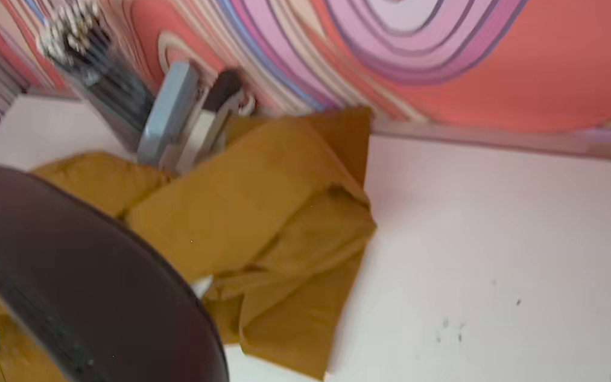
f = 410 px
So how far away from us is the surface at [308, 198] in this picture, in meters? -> 0.366 m, roughly.
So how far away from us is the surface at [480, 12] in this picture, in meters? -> 0.404 m, roughly.
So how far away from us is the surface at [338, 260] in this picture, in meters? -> 0.398 m, roughly.
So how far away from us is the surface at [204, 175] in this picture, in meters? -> 0.384 m, roughly.
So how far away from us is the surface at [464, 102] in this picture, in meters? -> 0.485 m, roughly.
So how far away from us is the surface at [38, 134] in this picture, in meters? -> 0.651 m, roughly.
